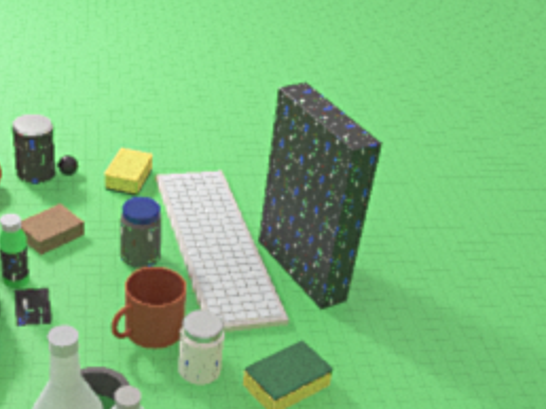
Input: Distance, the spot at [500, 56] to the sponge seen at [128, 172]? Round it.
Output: The segment joining the spot at [500, 56] and the sponge seen at [128, 172] has a length of 118 cm.
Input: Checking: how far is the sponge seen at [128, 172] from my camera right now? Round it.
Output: The sponge seen at [128, 172] sits 157 cm from the camera.
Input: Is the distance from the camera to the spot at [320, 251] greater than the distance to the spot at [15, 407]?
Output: yes
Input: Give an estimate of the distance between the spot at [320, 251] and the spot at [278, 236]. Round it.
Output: The distance from the spot at [320, 251] to the spot at [278, 236] is 13 cm.
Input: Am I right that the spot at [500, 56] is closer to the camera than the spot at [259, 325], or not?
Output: no
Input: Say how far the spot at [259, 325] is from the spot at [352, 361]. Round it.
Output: The Euclidean distance from the spot at [259, 325] to the spot at [352, 361] measures 15 cm.
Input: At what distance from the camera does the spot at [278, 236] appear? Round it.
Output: The distance from the camera to the spot at [278, 236] comes out to 144 cm.
